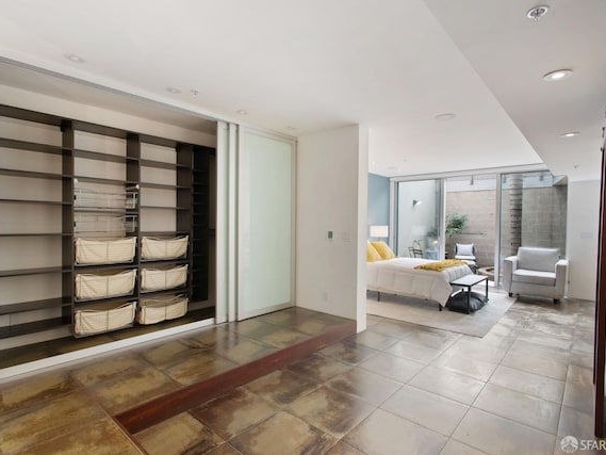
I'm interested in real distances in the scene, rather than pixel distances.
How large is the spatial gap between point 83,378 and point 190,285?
5.41ft

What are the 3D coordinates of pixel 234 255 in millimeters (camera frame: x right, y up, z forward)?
(-847, -343, 4082)

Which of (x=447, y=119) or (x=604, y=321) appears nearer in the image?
(x=604, y=321)

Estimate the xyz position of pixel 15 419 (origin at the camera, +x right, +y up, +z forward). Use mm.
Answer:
(-1749, -1165, 1962)

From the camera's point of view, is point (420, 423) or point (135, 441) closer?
point (135, 441)

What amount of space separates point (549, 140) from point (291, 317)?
3.57 meters

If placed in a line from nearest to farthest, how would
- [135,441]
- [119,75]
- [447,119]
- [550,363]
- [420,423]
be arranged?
[135,441] < [420,423] < [119,75] < [550,363] < [447,119]

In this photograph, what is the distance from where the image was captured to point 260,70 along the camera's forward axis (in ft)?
8.76

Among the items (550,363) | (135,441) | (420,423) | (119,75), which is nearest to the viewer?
(135,441)

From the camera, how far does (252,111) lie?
3.68 meters

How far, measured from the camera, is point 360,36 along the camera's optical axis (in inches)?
85.0

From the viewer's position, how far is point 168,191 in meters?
4.27

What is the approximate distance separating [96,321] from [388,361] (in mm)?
2886

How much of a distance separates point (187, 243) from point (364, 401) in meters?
2.68

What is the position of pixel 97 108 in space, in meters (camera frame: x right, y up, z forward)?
(-2.24, 1.30, 3.55)

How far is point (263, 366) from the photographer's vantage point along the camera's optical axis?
9.79ft

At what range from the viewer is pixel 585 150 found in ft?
13.5

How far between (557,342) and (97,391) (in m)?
4.69

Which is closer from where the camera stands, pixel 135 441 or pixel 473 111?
pixel 135 441

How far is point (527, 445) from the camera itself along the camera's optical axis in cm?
210

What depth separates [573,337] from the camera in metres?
4.12

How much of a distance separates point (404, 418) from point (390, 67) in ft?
8.49

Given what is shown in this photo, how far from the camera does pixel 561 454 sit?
6.68 ft
